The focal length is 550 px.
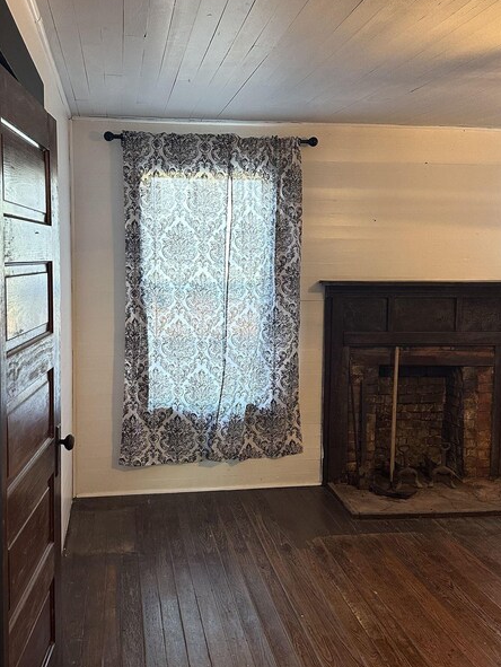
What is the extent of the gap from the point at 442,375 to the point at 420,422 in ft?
1.27

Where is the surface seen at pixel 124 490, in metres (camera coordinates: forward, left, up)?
(3.72, 0.85, -1.05)

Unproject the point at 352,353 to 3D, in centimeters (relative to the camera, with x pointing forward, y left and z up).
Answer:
(388, -70, -14)

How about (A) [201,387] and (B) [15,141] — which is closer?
(B) [15,141]

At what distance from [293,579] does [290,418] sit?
1.21m

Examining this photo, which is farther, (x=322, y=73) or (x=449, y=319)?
(x=449, y=319)

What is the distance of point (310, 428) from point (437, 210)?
177cm

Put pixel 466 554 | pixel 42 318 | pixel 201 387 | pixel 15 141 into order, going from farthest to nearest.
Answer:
pixel 201 387
pixel 466 554
pixel 42 318
pixel 15 141

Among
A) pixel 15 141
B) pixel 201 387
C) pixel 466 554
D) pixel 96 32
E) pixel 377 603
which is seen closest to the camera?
pixel 15 141

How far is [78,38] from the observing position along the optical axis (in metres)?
2.16

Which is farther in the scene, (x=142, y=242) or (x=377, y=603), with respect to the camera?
(x=142, y=242)

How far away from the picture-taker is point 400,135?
382cm

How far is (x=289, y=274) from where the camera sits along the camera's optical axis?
12.1 ft

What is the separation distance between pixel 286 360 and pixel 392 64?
191 cm

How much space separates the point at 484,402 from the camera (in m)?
4.04

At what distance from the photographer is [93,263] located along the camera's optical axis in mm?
3514

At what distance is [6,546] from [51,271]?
923 mm

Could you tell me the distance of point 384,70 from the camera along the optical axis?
2627 mm

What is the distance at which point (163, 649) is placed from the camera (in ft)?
7.44

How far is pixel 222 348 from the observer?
3.65 m

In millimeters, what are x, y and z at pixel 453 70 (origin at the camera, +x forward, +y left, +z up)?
(2649, -968, 1264)

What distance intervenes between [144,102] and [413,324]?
7.49ft

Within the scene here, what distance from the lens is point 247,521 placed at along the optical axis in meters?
3.40
